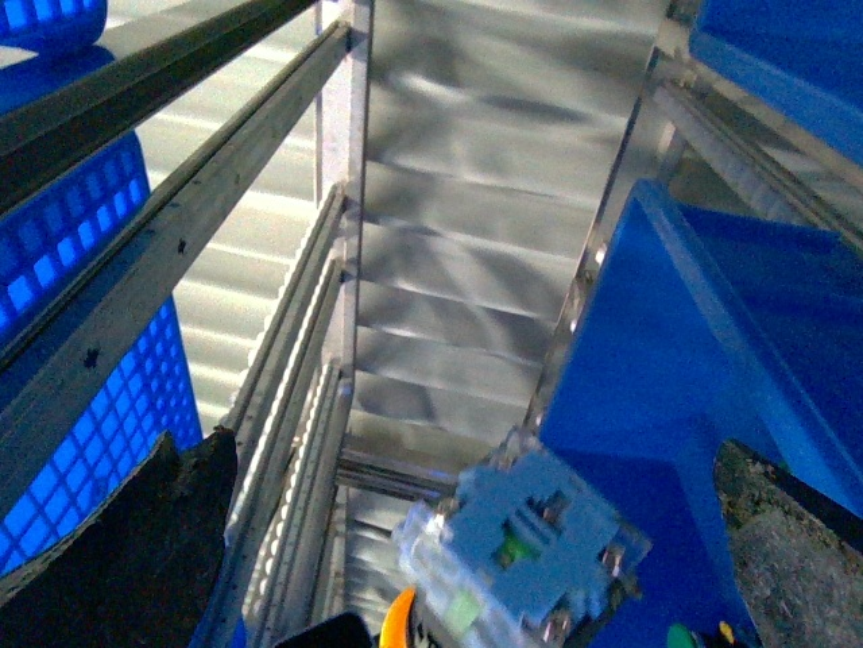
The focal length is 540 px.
The arm's lateral step to align the jaws with the blue plastic crate located at (41, 26) is 190 mm left.
Distance from the claw tips to the blue bin located at (720, 334) is estimated at 221 mm.
Pointing the TCP at the blue plastic crate located at (41, 26) means moving it in the image up.
The distance separating the metal rail located at (58, 370) from the fingertips is 212 mm.
From the viewpoint of this photo, the blue plastic crate located at (41, 26) is 248 mm away.
